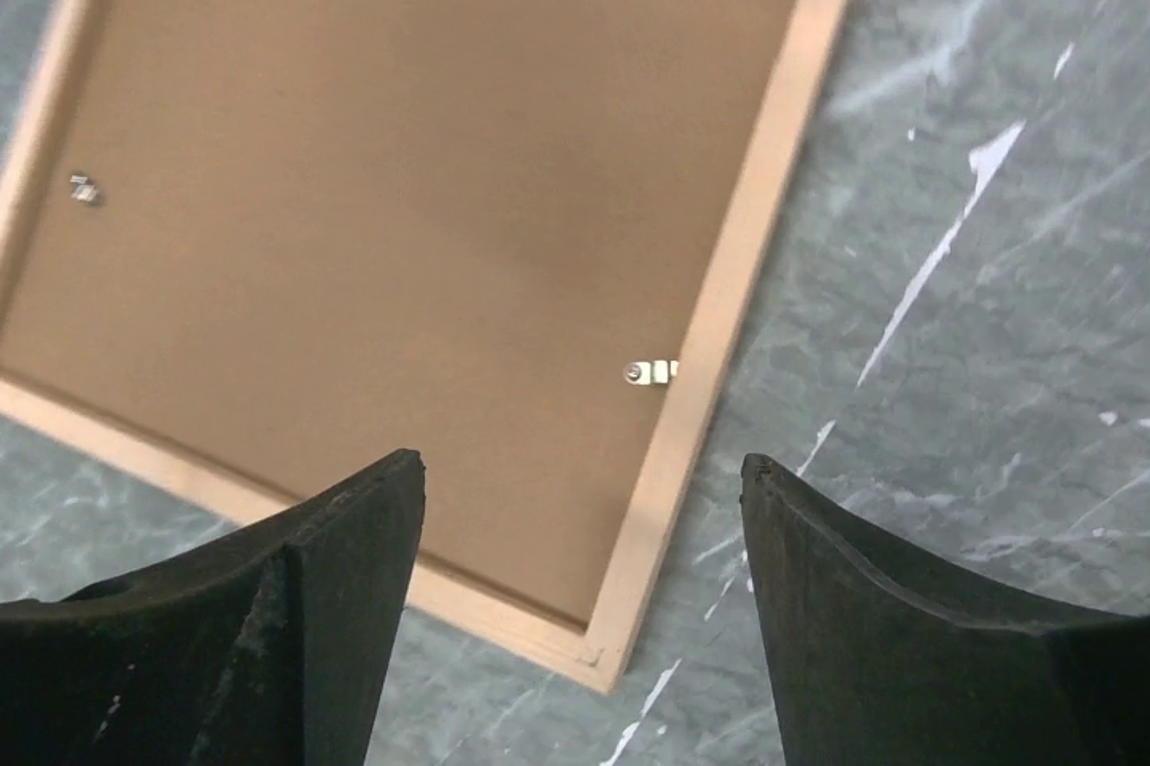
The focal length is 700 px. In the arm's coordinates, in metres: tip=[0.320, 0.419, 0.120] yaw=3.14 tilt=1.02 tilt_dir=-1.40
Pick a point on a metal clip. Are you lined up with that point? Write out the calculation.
Metal clip: pixel (642, 374)
Spot straight below the gripper: (661, 467)
Gap right in the image ~ -0.009 m
Gap up in the image ~ 0.033 m
Image right, in the arm's axes = (cos(yaw), sin(yaw)) = (cos(3.14), sin(3.14)) = (-1.000, 0.002)
Image up, in the arm's axes = (-sin(yaw), cos(yaw)) = (-0.002, -1.000)
Move = gap right * image right + gap up * image up = -0.009 * (-1.000, 0.002) + 0.033 * (-0.002, -1.000) = (0.009, -0.033) m
Goal = tip + move = (0.320, 0.419) + (0.009, -0.033) = (0.329, 0.386) m
Length of the move = sqrt(0.009**2 + (-0.033)**2) = 0.034 m
Lined up (within 0.02 m)? 0.034 >= 0.02, so no
